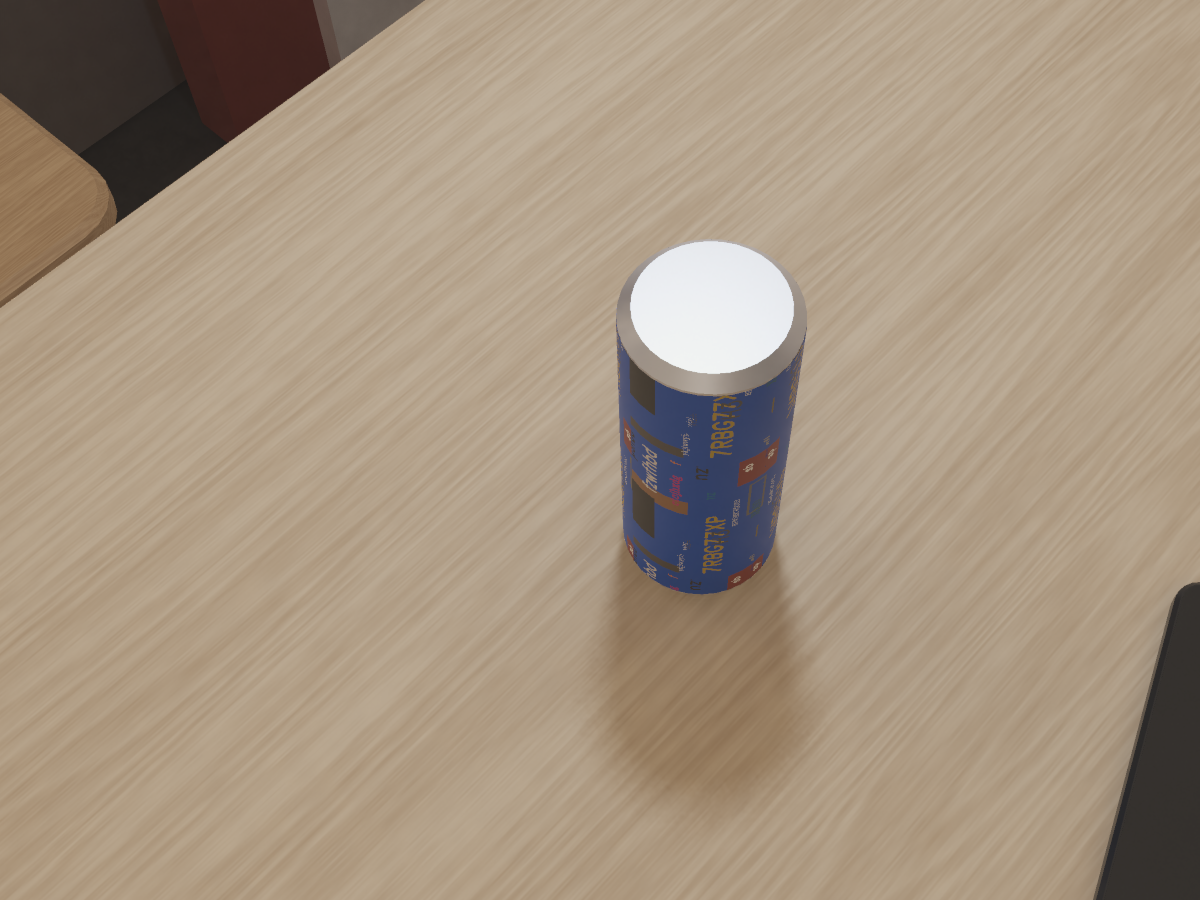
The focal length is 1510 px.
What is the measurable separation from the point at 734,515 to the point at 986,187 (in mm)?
219

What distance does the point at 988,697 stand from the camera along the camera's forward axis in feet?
1.629

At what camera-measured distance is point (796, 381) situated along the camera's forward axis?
1.410 ft

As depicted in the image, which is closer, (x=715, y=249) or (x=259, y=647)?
(x=715, y=249)

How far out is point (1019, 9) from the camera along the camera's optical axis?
25.87 inches

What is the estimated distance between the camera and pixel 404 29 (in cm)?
66.2

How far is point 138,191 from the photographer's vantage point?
5.332ft

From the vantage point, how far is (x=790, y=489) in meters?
0.539

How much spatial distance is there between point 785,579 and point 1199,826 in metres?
0.151

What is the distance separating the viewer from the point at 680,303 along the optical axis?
41.6 centimetres

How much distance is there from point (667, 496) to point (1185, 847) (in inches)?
7.53

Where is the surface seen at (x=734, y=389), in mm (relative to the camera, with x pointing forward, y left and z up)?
(406, -36, 16)

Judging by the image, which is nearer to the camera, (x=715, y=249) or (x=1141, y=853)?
(x=715, y=249)

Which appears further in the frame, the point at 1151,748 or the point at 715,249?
the point at 1151,748

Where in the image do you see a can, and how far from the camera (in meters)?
[706, 410], 0.413 meters

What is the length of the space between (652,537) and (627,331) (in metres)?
0.097

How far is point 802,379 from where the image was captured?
56.2 cm

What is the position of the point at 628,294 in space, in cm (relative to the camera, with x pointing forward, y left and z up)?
(42.0, -0.8, 4.3)
